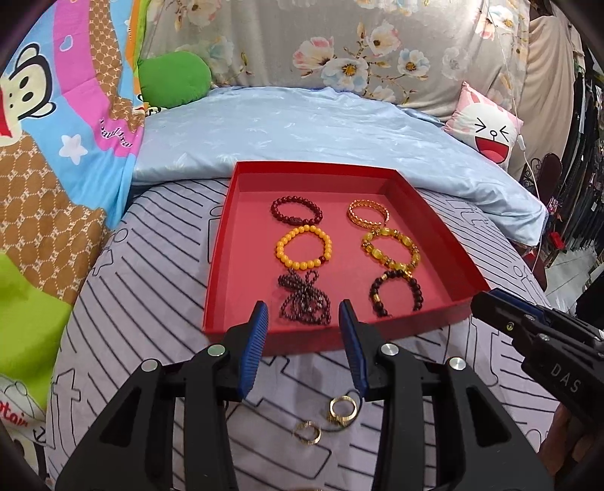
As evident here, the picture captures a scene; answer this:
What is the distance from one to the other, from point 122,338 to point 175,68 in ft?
3.108

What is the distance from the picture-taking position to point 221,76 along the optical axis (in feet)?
2.594

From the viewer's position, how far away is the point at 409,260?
0.252 metres

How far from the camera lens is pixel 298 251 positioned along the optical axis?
0.247 metres

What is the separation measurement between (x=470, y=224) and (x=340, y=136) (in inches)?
12.50

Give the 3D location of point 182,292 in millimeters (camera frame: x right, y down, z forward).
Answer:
(-112, 44, 194)

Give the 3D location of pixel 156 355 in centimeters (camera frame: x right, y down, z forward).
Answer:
(-11.8, 8.9, 14.6)

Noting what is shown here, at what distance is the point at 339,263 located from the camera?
240 millimetres

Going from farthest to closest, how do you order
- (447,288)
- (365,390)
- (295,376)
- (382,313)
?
(447,288) > (382,313) > (295,376) > (365,390)

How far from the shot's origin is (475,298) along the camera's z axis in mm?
123

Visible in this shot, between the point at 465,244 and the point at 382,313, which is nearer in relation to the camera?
the point at 382,313

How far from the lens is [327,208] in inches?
12.28

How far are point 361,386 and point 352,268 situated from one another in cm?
17.6

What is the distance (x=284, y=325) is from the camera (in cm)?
18.3

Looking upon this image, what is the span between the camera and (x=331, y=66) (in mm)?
811

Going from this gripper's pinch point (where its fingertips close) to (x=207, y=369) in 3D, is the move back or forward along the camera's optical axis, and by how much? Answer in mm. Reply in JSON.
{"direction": "back", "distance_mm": 66}

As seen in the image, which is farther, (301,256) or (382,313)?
(301,256)

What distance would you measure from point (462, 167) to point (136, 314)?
703 mm

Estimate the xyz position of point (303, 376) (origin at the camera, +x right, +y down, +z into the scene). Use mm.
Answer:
(1, 98, 154)

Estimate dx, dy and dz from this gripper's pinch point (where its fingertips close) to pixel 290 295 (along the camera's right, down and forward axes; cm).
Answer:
(-1.0, 0.9, 7.4)

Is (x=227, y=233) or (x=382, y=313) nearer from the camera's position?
(x=382, y=313)

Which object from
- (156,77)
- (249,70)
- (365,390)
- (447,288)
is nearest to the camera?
(365,390)

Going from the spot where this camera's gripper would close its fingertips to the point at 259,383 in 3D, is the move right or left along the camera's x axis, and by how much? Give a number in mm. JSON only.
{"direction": "left", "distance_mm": 31}

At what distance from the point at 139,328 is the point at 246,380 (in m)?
0.156

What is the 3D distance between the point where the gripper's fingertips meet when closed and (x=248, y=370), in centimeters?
6.0

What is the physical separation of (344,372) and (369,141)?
0.465 metres

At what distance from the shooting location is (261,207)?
29.9 centimetres
